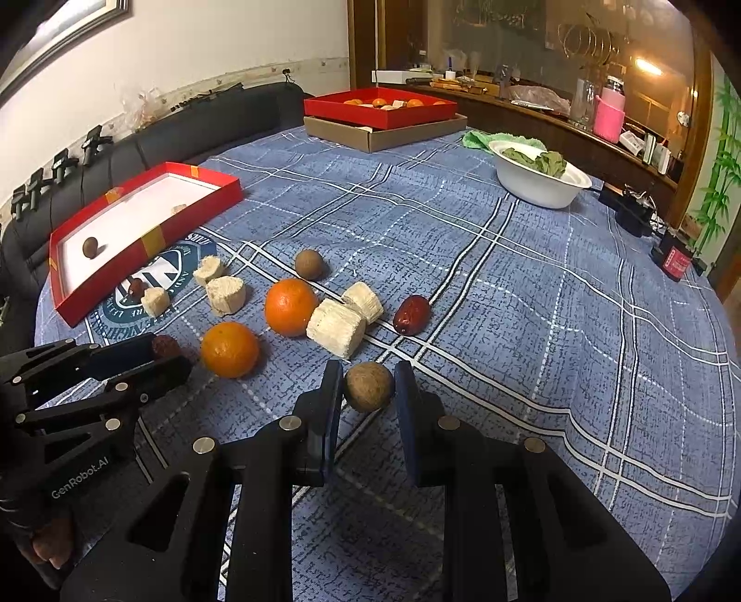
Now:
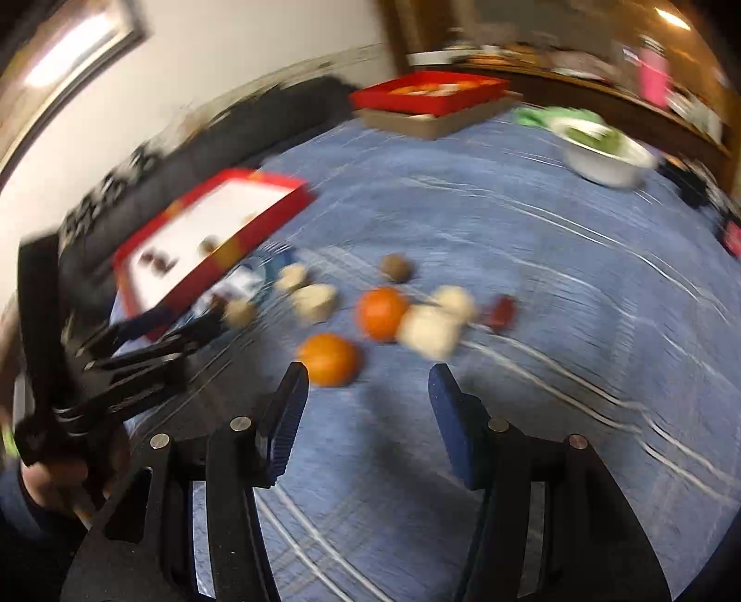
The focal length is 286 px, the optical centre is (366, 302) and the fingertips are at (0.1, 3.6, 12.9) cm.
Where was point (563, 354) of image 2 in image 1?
[476, 357]
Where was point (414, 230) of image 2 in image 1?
[335, 232]
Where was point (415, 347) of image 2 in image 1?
[317, 343]
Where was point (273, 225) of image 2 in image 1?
[200, 218]
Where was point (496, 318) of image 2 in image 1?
[404, 318]
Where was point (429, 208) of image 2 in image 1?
[354, 213]
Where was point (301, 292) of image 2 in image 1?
[212, 282]
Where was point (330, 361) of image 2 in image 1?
[228, 347]
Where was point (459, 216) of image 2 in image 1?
[382, 222]
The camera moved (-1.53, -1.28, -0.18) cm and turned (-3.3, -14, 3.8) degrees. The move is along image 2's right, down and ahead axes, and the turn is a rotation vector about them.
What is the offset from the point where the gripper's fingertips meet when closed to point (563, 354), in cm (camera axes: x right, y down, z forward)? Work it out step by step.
In image 1: (476, 357)
Lens distortion: too large to triangulate
Depth by eye ≈ 14.1 cm
Right of the camera ≈ 11.9 cm
Down from the camera ≈ 3.2 cm
From the fingertips = (right, down, depth) − fingertips = (11.9, 3.2, 14.1) − (0.1, 3.6, 12.9) = (11.8, -0.4, 1.2) cm
Would the fingertips close on that exact spot? no
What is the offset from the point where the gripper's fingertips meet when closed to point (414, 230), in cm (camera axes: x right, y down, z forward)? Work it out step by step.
In image 1: (335, 232)
Lens distortion: small
With the camera's turn undone = (335, 232) rotated by (3.3, 14, -3.8) degrees = (400, 214)
Parallax in y = 214 − 230 = -16 px
Pixels from centre = 214 − 302 = -88 px
Depth = (focal length × move down − pixels from centre × move ahead) ÷ parallax = (286 × (-1.28) − (-88) × (-0.18)) ÷ (-16) = (-366.08 − 15.84) ÷ (-16) = -381.92 ÷ (-16) = 23.9 cm
Right of the camera ≈ 4.1 cm
Down from the camera ≈ -6.2 cm
From the fingertips = (right, down, depth) − fingertips = (4.1, -6.2, 23.9) − (0.1, 3.6, 12.9) = (4.0, -9.8, 11.0) cm
Would the fingertips close on that exact spot? no
